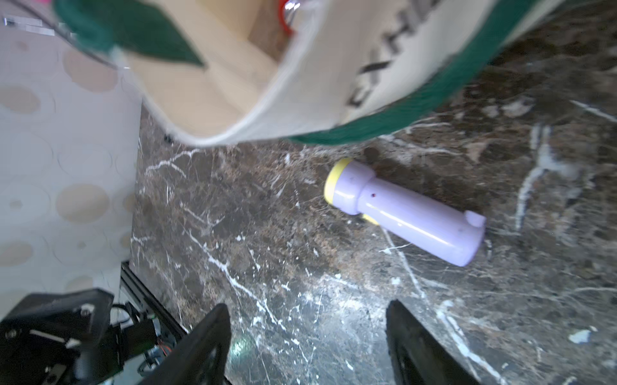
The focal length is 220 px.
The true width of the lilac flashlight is 3.5 cm.
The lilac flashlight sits 15.4 cm from the camera.
